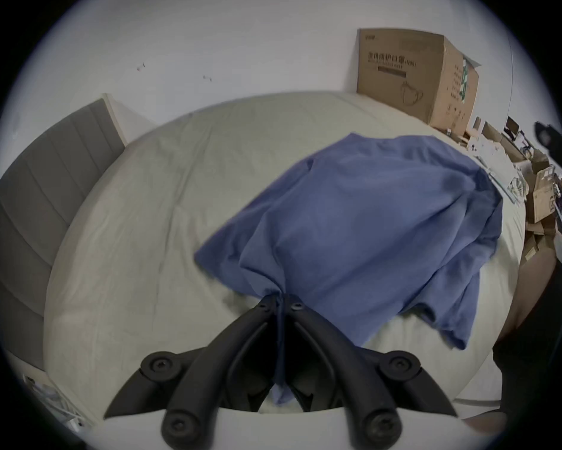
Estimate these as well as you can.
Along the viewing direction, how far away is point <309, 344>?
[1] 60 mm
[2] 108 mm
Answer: [1]
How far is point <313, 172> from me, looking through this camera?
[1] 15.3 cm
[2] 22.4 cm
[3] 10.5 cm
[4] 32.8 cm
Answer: [2]
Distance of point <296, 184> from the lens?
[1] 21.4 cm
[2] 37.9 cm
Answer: [1]
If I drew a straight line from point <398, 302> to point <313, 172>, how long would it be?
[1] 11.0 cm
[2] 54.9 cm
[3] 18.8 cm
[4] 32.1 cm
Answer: [3]
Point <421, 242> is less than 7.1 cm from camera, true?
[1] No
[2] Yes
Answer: [1]
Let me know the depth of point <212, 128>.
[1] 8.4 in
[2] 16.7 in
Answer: [2]
